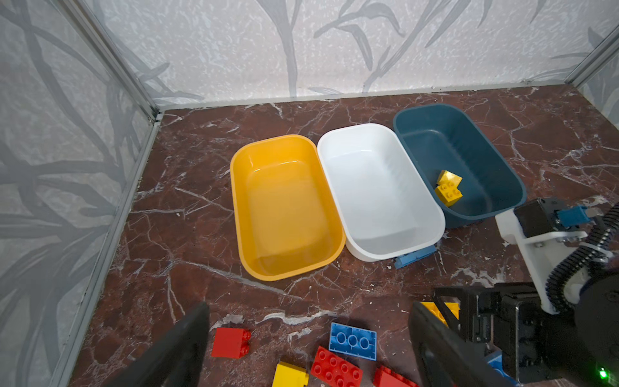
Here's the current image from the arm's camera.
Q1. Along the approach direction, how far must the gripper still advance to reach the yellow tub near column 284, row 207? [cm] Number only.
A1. 30.3

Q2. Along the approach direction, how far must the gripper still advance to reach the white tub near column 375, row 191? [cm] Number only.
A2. 32.8

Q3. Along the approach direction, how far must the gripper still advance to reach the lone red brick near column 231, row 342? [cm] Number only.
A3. 11.8

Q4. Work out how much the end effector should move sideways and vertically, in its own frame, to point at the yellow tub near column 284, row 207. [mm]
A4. left by 41, down by 125

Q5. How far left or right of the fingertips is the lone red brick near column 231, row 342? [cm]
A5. left by 10.3

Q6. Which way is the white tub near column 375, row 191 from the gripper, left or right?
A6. right

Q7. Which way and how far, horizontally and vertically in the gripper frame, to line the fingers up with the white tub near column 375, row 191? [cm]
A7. right by 14.0, down by 10.6

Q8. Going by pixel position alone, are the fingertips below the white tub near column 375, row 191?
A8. yes

